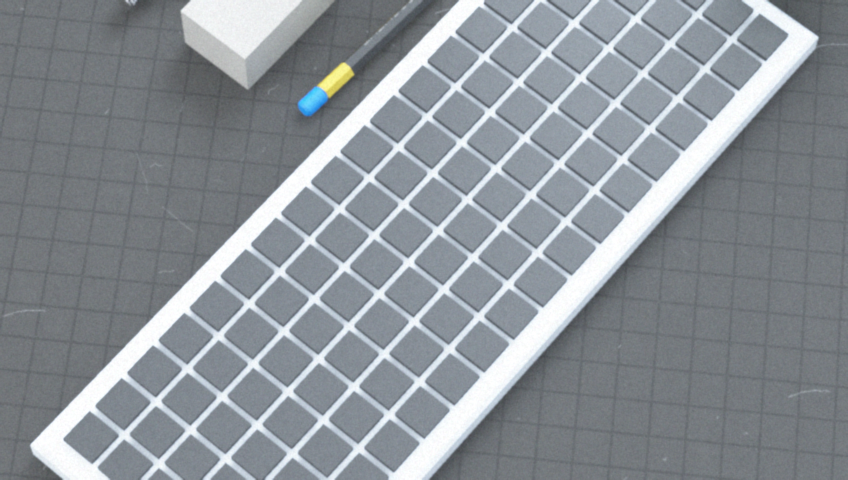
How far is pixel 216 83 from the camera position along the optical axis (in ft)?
4.051

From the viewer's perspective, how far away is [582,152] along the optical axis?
120.3cm

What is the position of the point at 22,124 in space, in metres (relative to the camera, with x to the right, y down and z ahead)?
(-0.173, -0.050, 1.226)

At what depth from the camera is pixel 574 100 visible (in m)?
1.213

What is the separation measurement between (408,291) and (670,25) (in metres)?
0.169

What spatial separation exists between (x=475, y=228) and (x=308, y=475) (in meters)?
0.129

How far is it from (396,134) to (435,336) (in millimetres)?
93

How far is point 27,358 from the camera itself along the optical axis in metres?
1.180

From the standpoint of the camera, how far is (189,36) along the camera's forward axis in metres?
1.234

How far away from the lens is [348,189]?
1.195 metres

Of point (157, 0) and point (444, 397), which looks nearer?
point (444, 397)

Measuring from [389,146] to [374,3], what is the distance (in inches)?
3.20

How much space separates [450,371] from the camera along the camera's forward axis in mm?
1160

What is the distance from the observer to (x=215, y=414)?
3.778 ft

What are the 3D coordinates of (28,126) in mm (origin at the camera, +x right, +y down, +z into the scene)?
(-170, -49, 1225)
